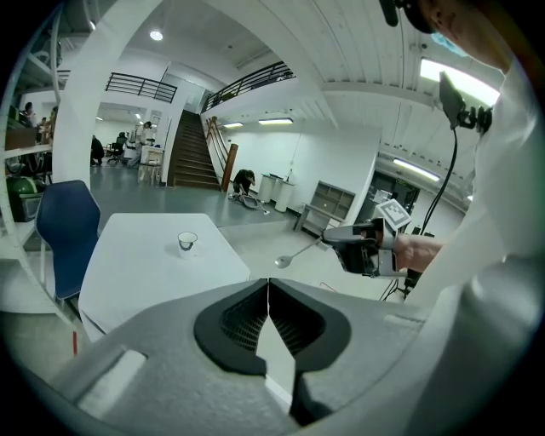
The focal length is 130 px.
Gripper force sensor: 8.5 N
What's the z-distance of the small cup at 187,242 from the camera? Answer: Its depth is about 44 cm.
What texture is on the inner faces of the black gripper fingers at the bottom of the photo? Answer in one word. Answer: Ridged
Need depth of point 159,215 from the camera. Answer: It's 64 cm away.
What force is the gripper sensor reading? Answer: The gripper force sensor reads 8.5 N.
How far is point 288,272 from me, looking through this camera? Answer: 165 cm.
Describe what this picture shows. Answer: A gripper's wide-angle camera looks out over a large white room with a white table holding a small cup, a blue chair, a staircase, and a person at the right using a handheld device near a spoon.
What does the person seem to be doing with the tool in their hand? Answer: Handling a spoon with a gripper
Would you say point 266,214 is behind point 243,165, depth-wise, from the camera's view? True or false? Answer: false
